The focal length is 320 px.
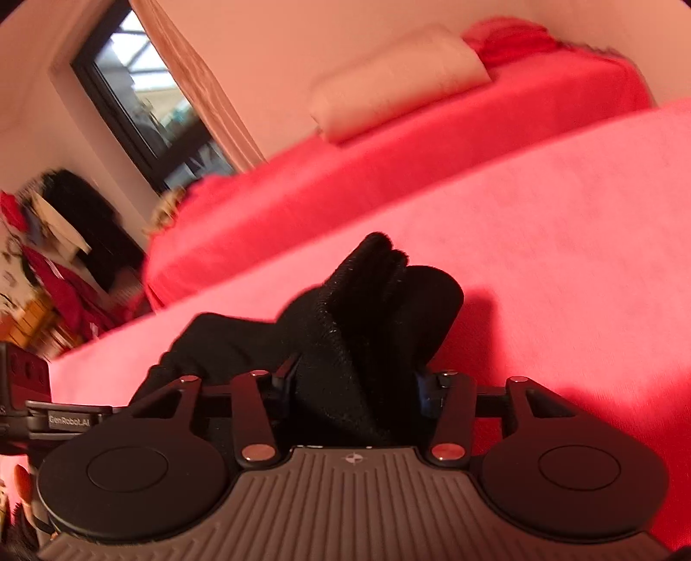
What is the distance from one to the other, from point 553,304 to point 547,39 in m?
1.146

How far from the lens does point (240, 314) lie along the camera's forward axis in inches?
15.11

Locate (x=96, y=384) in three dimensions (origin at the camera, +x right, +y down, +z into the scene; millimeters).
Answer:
(-554, 223, 513)

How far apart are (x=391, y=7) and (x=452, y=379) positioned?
4.686ft

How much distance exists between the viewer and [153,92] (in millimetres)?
1532

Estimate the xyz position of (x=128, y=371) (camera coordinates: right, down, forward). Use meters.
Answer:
(-0.398, 0.159, 0.462)

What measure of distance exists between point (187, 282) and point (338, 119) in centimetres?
77.2

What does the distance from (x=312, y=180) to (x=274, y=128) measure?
0.772 metres

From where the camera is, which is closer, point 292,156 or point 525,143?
point 525,143

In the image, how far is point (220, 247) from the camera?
0.966 metres

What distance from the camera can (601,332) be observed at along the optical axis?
0.454 ft

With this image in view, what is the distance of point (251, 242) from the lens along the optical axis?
93.2cm

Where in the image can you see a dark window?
[143,108]

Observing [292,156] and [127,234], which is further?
[127,234]

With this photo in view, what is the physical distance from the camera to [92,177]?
1.563 m

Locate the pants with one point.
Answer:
[367, 319]

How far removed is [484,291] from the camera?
0.210 meters

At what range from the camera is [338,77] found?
2.570ft

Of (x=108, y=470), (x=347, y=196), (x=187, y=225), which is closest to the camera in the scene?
(x=108, y=470)
